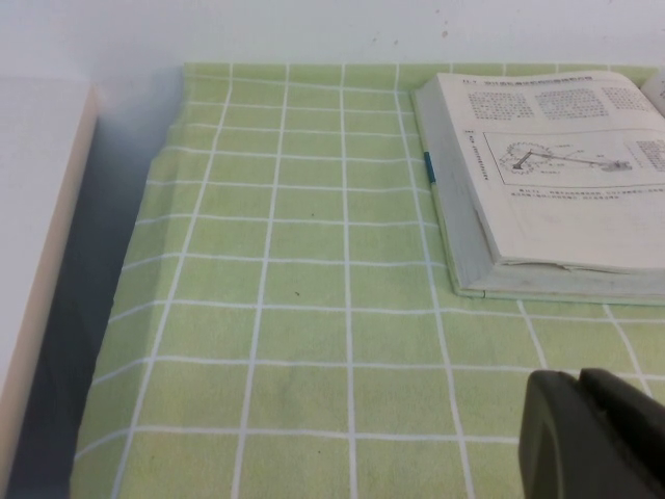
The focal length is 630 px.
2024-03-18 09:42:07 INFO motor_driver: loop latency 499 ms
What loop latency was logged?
The logged loop latency was 499 ms.
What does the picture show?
A green cloth with a white grid is spread out under an open printed book, with part of a dark gripper at the lower right and a pale panel on the left.
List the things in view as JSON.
["green cloth with white grid lines", "open book", "dark gripper", "pale panel"]
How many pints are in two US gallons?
There are 16 US pints in two US gallons.
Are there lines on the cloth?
Yes, there are.
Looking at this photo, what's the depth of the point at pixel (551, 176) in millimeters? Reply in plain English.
Estimated at 429 mm.
